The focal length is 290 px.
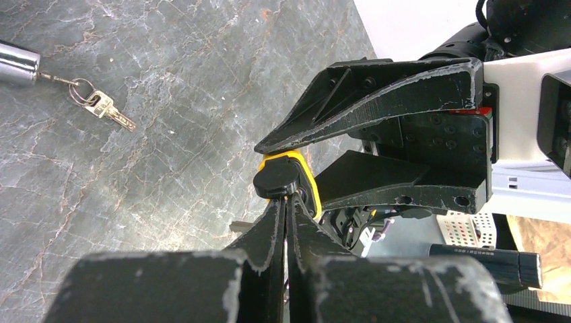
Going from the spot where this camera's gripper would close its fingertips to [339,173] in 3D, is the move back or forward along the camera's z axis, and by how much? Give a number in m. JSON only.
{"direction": "forward", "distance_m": 0.065}

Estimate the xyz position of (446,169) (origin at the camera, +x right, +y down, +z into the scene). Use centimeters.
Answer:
(9.8, 0.4, 18.1)

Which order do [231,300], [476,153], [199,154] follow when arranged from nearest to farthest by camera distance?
1. [231,300]
2. [476,153]
3. [199,154]

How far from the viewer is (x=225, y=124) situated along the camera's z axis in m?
0.316

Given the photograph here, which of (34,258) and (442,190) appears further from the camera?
(34,258)

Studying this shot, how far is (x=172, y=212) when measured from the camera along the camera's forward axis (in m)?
0.266

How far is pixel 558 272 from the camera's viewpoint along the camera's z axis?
936 millimetres

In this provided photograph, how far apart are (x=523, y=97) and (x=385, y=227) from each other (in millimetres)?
438

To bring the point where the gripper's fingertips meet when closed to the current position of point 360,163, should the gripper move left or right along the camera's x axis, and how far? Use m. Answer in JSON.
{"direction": "right", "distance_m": 0.054}

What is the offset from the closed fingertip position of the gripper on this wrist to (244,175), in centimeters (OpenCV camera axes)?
(-5.0, -0.4, 18.0)

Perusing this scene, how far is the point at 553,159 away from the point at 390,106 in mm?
82

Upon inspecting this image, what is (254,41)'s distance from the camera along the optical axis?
0.360 meters

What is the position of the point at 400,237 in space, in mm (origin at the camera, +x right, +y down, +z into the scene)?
(231, 156, 604)

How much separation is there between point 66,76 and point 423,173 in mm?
264

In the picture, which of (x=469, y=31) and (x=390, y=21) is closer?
(x=469, y=31)

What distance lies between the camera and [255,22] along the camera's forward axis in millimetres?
363

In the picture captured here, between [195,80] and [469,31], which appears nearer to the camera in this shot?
[469,31]

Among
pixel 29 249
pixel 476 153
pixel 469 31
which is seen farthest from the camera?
pixel 469 31

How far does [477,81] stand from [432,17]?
0.513 metres

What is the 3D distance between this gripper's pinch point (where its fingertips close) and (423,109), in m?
0.084

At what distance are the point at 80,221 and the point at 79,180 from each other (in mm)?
31

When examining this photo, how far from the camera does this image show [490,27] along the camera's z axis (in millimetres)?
188

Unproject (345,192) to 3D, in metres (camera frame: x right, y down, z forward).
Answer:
(0.037, 0.020, 0.195)

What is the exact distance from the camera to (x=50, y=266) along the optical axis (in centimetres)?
20.0

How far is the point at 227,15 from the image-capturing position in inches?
13.06

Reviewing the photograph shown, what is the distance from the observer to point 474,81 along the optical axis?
131 millimetres

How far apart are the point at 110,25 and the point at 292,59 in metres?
0.229
